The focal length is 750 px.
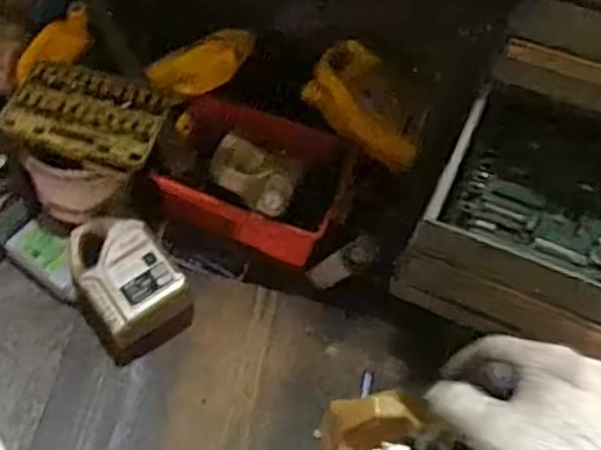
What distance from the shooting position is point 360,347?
1.614 meters

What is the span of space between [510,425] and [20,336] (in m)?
1.338

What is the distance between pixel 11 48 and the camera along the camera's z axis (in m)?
1.829

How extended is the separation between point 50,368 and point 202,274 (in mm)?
388

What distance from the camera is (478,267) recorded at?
120.5 centimetres

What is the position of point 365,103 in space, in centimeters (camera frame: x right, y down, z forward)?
(12.4, -26.1, 167.8)

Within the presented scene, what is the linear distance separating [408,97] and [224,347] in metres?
0.648

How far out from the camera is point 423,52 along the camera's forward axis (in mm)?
1600

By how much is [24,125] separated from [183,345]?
0.581 m

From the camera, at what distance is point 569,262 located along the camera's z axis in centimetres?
115.7

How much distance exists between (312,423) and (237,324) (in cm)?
27.3

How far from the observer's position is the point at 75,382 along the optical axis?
59.99 inches

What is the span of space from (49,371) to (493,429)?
1.275 meters

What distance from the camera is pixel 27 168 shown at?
1521 millimetres

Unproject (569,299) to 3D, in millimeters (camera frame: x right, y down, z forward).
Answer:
(363, 105, 1159)

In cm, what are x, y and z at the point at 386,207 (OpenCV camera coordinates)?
(16.2, -3.6, 163.0)

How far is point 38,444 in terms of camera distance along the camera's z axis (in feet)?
4.686

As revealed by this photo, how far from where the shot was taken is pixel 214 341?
160.8 centimetres
